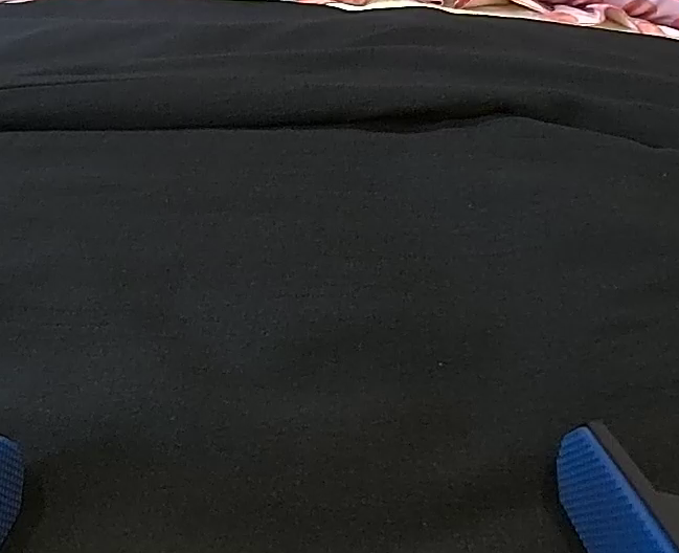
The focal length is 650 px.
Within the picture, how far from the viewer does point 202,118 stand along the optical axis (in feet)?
0.716

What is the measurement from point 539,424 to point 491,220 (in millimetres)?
68

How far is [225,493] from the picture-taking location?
0.347ft

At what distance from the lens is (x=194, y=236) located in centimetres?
16.6

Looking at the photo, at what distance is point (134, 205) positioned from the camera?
177mm

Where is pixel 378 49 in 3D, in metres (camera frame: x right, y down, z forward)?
(0.018, -0.097, 0.266)

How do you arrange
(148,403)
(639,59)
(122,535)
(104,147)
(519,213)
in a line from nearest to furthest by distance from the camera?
1. (122,535)
2. (148,403)
3. (519,213)
4. (104,147)
5. (639,59)

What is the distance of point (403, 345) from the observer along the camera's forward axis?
0.135 m

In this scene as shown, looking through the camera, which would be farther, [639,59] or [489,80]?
[639,59]

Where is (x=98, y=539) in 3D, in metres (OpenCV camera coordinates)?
(-0.040, 0.045, 0.097)

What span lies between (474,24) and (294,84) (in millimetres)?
136

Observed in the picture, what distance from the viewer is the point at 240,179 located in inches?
7.45

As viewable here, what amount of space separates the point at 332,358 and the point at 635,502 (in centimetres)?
6.8

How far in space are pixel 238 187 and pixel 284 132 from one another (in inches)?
1.41

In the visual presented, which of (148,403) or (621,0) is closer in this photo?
(148,403)

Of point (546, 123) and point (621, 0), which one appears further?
point (621, 0)

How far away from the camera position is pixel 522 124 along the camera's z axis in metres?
0.214

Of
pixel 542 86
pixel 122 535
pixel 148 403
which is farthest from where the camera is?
pixel 542 86

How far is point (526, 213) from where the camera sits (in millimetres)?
173

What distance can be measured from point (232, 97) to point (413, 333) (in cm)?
12.4

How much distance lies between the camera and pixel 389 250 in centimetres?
16.2

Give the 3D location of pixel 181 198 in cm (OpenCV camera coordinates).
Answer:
(-4.5, -2.2, 18.1)

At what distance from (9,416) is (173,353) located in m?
0.037
